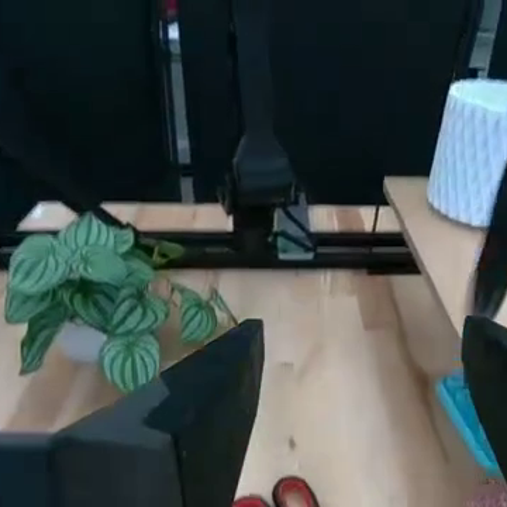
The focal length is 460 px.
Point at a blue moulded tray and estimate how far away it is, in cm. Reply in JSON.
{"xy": [452, 392], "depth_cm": 45.0}
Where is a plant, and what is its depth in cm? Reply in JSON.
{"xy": [80, 269], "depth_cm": 40.0}
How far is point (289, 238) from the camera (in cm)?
65.0
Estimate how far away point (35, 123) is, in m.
1.33
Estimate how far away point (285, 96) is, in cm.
130.7
